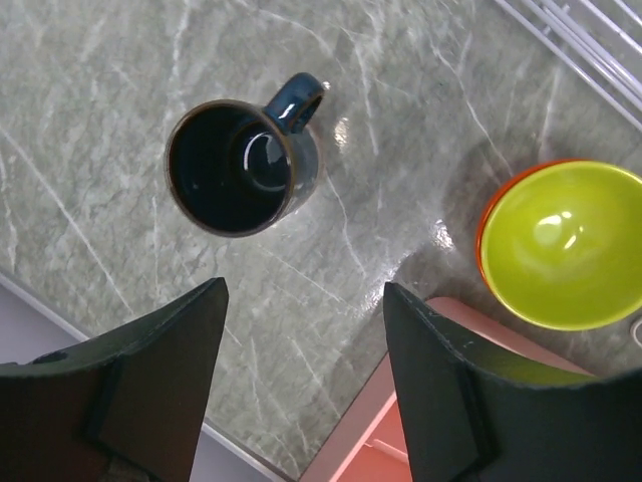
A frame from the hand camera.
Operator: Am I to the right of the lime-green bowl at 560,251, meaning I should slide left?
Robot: no
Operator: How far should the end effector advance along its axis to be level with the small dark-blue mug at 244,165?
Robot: That'd be 5.0in.
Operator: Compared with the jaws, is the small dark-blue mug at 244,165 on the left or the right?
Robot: Left for the small dark-blue mug at 244,165.
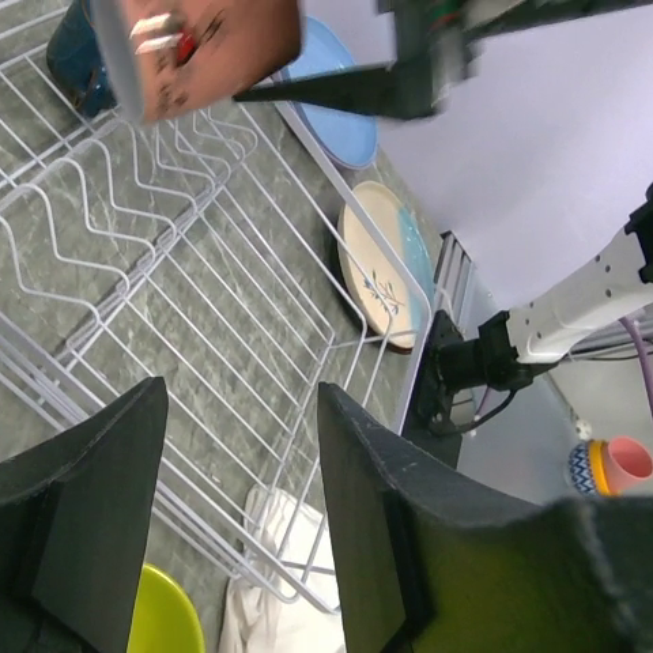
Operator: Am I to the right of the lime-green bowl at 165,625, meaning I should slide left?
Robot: yes
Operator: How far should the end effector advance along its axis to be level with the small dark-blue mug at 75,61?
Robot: That'd be 12.2in.
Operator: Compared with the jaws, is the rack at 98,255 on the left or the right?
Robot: Left for the rack at 98,255.
